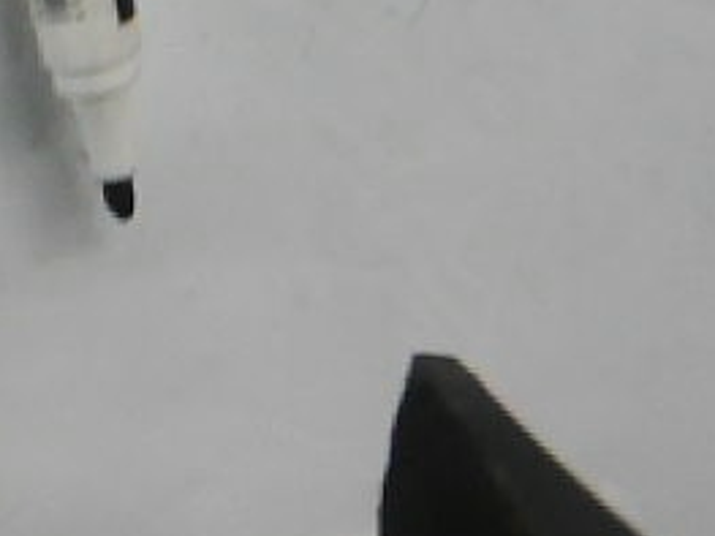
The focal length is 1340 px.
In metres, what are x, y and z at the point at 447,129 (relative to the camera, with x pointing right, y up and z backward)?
(0.015, 0.023, -0.223)

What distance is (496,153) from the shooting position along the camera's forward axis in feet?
0.75

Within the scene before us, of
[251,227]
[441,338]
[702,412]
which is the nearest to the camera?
[251,227]

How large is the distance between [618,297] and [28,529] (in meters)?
0.11

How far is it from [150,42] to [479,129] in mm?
58

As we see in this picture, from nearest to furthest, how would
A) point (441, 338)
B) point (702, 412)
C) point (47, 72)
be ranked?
point (47, 72), point (441, 338), point (702, 412)

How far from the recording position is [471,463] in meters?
0.10

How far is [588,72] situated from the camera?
22.7 cm

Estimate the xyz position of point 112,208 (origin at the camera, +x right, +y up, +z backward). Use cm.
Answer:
(-3.6, 0.8, -19.5)

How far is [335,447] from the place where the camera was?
0.24m

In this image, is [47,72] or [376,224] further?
[376,224]

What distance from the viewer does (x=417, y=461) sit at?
109mm

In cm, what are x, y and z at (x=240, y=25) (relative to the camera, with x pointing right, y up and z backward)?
(-1.8, 3.7, -20.5)

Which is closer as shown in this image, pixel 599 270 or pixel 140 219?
pixel 140 219

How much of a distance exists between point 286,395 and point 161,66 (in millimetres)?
63

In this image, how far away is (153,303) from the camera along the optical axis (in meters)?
0.22

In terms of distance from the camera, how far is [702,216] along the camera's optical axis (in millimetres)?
246

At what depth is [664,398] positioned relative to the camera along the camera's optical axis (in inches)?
10.21

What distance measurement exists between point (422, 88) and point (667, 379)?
2.98 inches

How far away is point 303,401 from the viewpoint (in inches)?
9.27

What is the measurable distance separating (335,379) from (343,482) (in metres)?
0.02

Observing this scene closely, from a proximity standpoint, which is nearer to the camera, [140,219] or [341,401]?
[140,219]

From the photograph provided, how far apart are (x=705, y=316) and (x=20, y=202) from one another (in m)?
0.12
